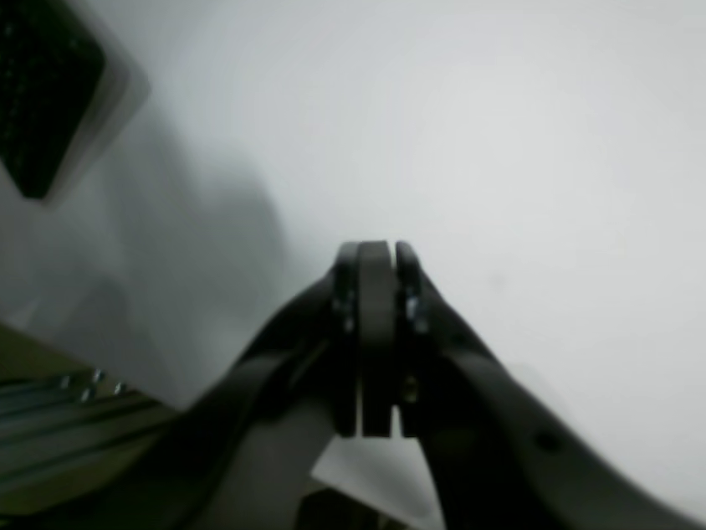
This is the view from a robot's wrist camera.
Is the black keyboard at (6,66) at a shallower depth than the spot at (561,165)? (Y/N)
N.
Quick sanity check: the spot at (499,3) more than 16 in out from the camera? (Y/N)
N.
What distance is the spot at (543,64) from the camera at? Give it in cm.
Depth: 19.7 cm.
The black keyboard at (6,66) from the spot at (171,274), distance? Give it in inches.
Around 7.8 in, point to point.
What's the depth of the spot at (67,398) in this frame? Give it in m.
About 0.366 m from the camera.
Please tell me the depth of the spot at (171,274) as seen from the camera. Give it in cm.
It's about 29.0 cm away.
